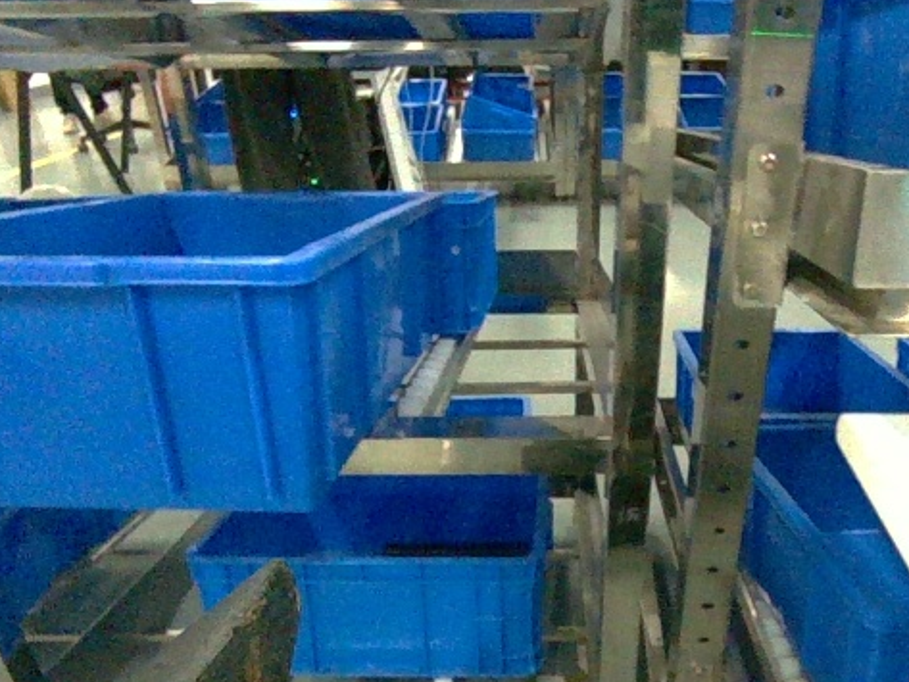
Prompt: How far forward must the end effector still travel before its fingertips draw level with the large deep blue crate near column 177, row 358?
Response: 352 mm

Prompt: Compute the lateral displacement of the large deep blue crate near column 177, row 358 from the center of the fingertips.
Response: 238 mm left

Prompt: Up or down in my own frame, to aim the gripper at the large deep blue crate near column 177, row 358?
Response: down

